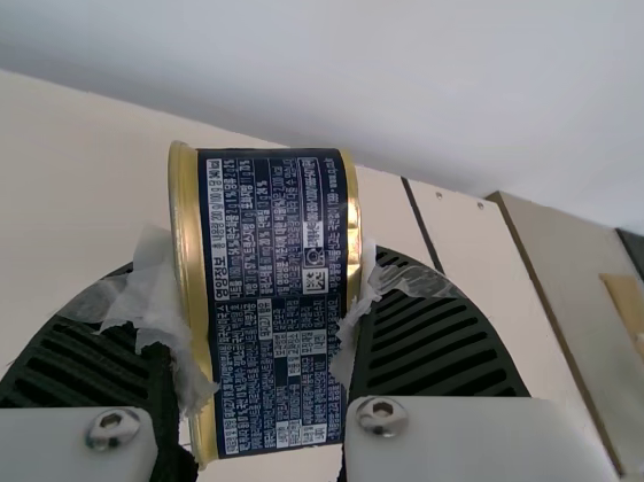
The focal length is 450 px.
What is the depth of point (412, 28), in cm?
46.6
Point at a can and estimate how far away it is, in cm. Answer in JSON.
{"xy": [266, 218], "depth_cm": 10.8}
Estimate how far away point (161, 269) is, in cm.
11.2
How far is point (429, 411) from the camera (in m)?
0.070
